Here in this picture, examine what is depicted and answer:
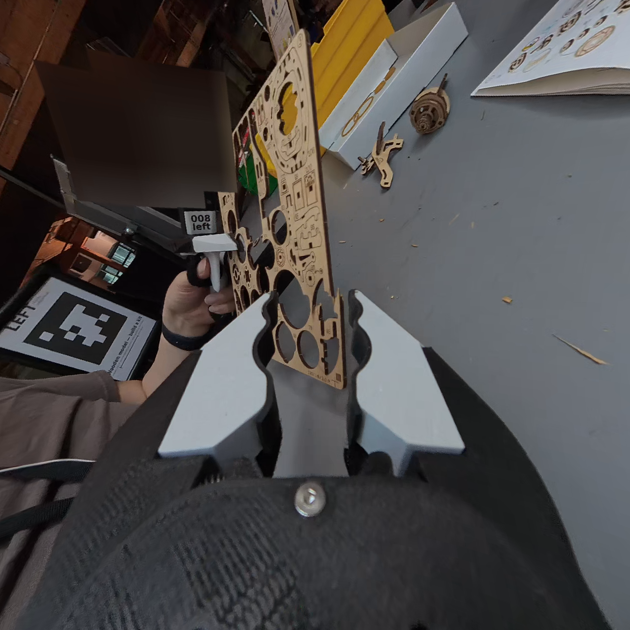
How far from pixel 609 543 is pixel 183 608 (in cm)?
11.3

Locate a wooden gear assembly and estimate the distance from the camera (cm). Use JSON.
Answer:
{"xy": [429, 111], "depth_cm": 23.0}

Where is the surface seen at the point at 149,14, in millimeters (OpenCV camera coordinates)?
(-2158, -3913, 3440)

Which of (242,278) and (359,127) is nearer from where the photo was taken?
(242,278)

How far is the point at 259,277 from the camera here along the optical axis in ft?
0.73

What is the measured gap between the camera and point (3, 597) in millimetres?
177

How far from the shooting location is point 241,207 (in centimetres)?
97.9

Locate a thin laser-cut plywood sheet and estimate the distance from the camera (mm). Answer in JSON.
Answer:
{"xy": [300, 191], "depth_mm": 146}

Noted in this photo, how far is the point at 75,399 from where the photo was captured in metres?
0.33

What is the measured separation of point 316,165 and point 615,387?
146 millimetres

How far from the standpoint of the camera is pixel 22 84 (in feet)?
11.05

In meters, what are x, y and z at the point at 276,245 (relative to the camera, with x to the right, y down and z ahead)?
(-0.026, -0.047, 0.178)

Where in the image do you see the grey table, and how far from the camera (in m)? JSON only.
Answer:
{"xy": [494, 238], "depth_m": 0.147}

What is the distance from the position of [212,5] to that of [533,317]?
24.803 ft

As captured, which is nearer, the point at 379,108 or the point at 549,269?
the point at 549,269

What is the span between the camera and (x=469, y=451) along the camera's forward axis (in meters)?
0.06

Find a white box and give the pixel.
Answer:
(392,81)

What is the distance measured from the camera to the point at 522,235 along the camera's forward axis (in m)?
0.14

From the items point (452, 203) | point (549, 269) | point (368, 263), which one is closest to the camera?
point (549, 269)

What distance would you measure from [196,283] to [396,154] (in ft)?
0.84

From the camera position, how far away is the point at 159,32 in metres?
4.65
